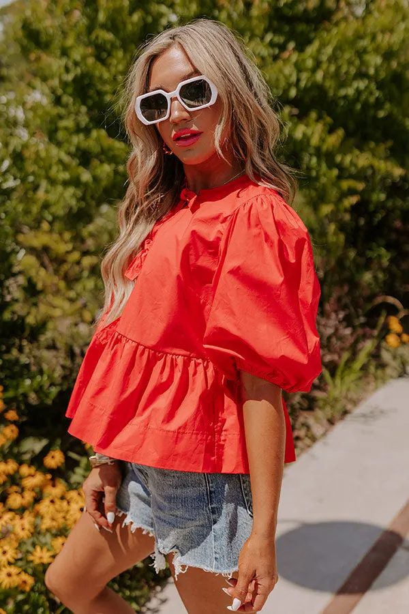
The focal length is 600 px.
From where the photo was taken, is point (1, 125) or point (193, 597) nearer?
point (193, 597)

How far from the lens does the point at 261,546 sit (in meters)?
1.17

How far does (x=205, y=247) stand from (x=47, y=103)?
10.2ft

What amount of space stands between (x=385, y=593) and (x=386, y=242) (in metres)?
3.48

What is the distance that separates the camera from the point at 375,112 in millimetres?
4352

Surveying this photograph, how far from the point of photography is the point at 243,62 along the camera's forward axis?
1378 mm

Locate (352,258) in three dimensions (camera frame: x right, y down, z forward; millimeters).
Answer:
(1179, -384, 4785)

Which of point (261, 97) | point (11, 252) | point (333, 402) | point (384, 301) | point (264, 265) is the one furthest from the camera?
point (384, 301)

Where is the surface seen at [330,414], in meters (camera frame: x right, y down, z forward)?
(0.78, 0.67, 3.74)

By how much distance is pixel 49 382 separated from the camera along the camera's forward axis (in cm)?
304

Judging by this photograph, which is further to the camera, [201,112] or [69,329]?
[69,329]

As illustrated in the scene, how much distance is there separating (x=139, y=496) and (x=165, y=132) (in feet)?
2.98

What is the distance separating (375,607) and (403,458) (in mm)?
1156

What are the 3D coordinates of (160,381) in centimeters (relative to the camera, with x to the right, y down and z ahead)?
(-10, 16, 130)

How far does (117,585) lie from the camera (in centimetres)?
233

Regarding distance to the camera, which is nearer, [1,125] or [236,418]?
[236,418]

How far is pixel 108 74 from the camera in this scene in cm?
352

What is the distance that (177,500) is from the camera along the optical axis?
133cm

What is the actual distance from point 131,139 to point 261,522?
3.37 feet

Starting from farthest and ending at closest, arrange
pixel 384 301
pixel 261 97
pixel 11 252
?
pixel 384 301
pixel 11 252
pixel 261 97

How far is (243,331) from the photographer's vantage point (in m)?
1.16

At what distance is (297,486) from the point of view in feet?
9.85

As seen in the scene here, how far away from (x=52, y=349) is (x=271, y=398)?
8.98 ft
